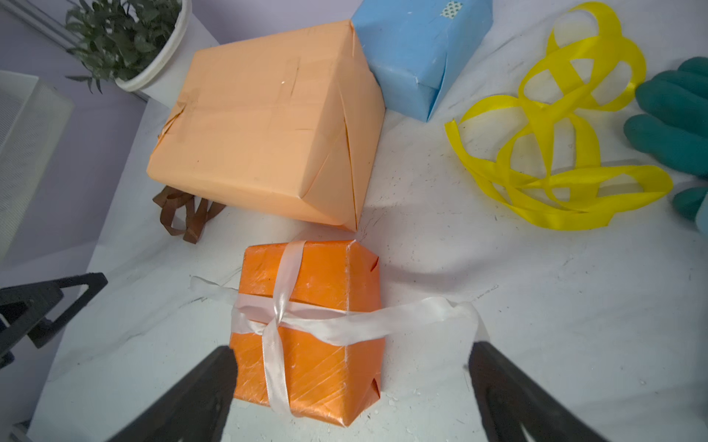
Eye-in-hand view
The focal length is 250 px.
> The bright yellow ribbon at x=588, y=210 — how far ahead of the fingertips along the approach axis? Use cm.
Looks like 13.0cm.
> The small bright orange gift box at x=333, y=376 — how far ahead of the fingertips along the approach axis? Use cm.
Looks like 5.8cm.
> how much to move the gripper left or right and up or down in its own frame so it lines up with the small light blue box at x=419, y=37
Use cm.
The gripper should go 7.0cm to the right and 12.8cm up.
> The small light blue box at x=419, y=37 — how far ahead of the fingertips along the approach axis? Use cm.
Looks like 24.6cm.
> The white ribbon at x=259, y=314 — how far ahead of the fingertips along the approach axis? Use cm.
Looks like 10.8cm.
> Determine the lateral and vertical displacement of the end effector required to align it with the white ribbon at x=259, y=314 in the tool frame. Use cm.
Aligning the claw with the white ribbon at x=259, y=314 in gripper coordinates takes 8.7cm to the left and 9.4cm down.
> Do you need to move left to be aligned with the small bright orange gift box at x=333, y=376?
yep
